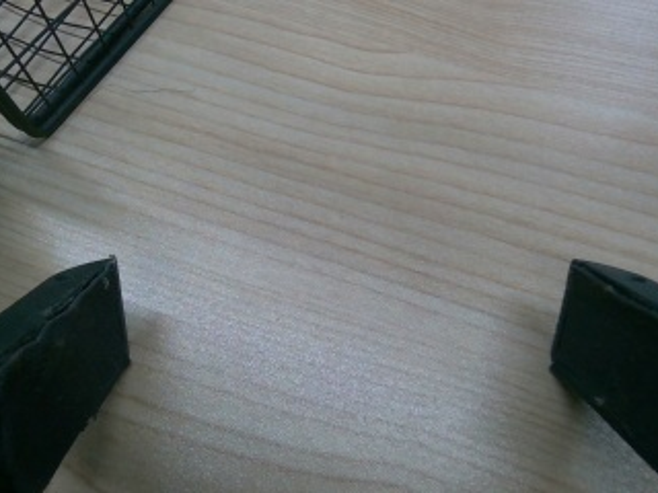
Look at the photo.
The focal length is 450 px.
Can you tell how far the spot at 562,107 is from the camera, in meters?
~0.13 meters
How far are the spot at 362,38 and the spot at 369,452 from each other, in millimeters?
~120 millimeters
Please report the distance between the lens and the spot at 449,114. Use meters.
~0.13 meters
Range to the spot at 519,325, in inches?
~4 inches
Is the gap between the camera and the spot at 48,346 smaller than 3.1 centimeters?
No
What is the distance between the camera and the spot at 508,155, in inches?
~5 inches
